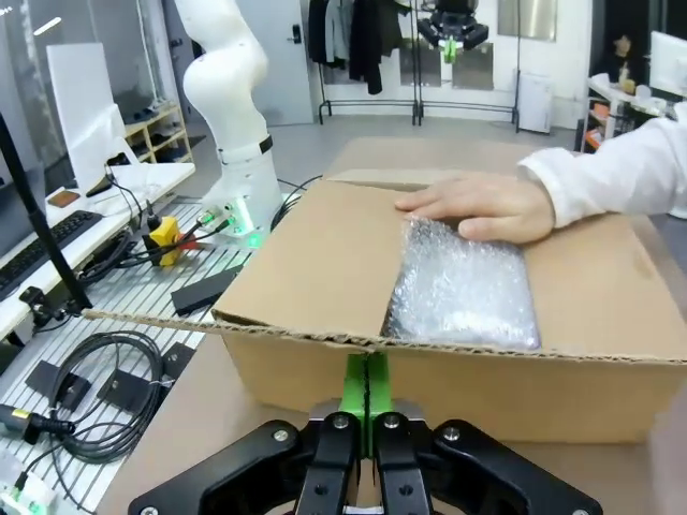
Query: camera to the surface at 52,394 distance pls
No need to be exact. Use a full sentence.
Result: The scene depth at the surface at 52,394 is 0.5m.
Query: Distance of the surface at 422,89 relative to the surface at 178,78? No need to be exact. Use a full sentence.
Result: A straight line from the surface at 178,78 to the surface at 422,89 would be 3.0m long.
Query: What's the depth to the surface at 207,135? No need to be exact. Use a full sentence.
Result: From the viewpoint of this photo, the surface at 207,135 is 4.1m away.
